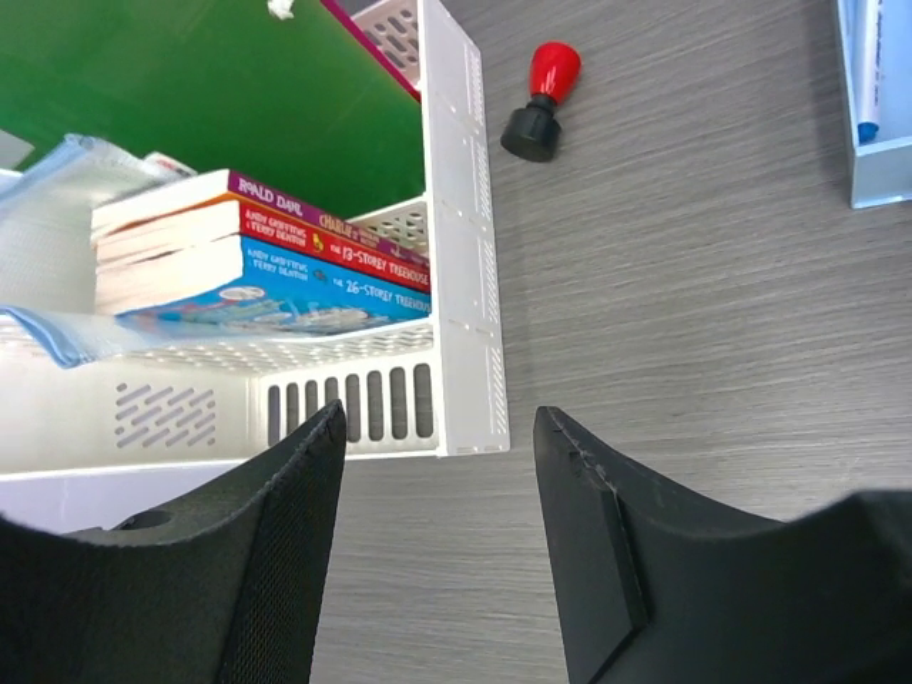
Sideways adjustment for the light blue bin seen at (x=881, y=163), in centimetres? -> Right 20.5 centimetres
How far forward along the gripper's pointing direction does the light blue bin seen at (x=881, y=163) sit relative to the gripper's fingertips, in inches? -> 5.9 inches
